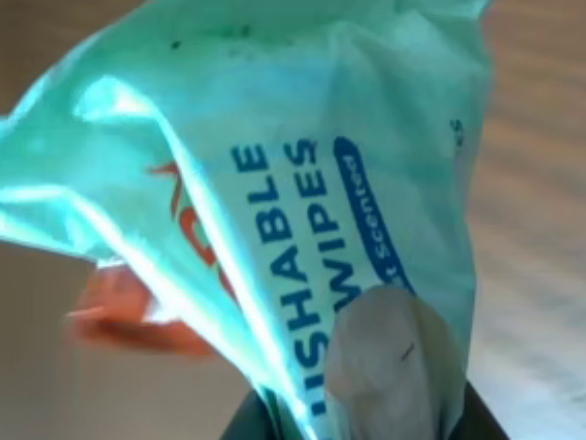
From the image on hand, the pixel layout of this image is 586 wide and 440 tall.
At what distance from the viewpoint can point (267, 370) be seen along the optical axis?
0.088 m

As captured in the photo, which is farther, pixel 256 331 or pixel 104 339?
pixel 104 339

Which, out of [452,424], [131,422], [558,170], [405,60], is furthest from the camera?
[131,422]

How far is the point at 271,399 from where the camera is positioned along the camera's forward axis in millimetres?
88

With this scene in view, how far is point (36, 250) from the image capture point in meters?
0.351

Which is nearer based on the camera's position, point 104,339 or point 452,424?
point 452,424

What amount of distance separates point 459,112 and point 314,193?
0.028 m

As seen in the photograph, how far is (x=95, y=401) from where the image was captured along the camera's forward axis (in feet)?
1.041

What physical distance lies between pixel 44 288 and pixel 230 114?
0.279 meters

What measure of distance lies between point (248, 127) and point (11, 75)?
31.4cm

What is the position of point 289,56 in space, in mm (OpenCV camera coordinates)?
(0, -24, 98)

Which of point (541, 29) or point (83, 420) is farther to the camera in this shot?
point (83, 420)

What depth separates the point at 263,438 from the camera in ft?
0.255

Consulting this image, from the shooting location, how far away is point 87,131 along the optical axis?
110 millimetres

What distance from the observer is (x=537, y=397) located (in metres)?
0.179

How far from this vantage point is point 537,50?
6.97 inches

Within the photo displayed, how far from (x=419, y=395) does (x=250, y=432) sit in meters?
0.021

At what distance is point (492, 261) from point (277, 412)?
0.384 feet

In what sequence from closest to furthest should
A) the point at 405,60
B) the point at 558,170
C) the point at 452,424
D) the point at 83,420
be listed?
the point at 452,424 < the point at 405,60 < the point at 558,170 < the point at 83,420

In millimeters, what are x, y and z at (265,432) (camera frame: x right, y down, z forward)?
(-3, 25, 79)

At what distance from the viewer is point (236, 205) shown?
0.292 ft

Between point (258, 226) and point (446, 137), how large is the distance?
0.032 metres

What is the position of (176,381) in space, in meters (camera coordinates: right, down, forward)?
(-0.047, 0.065, 0.279)
